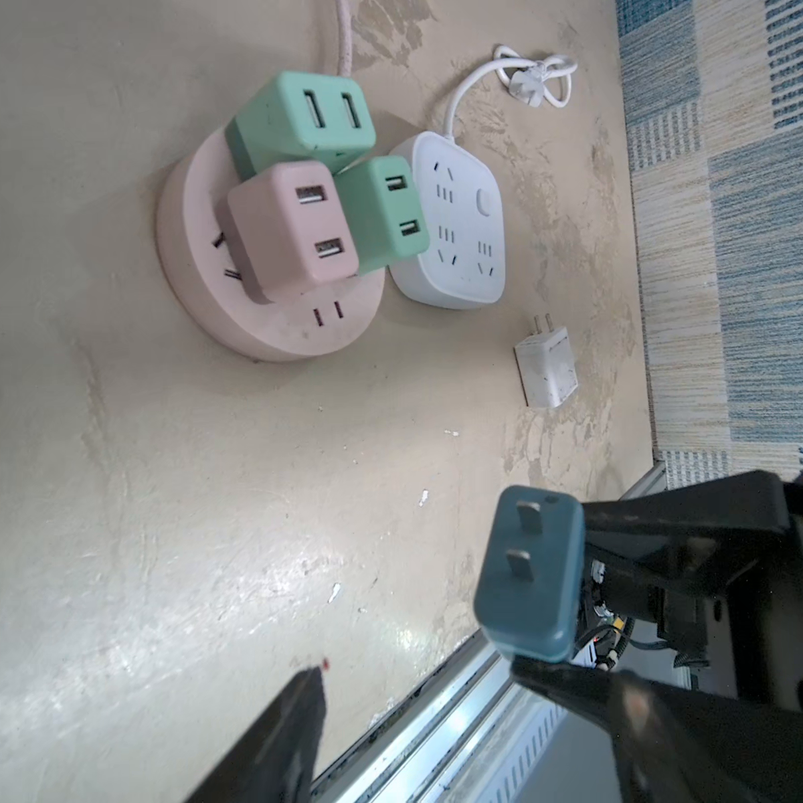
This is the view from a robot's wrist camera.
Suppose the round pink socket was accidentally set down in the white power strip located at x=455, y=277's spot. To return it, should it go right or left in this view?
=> left
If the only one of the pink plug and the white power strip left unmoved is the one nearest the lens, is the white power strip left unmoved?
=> no
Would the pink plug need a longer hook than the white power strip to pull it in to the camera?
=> no
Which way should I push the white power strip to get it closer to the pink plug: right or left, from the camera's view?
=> left
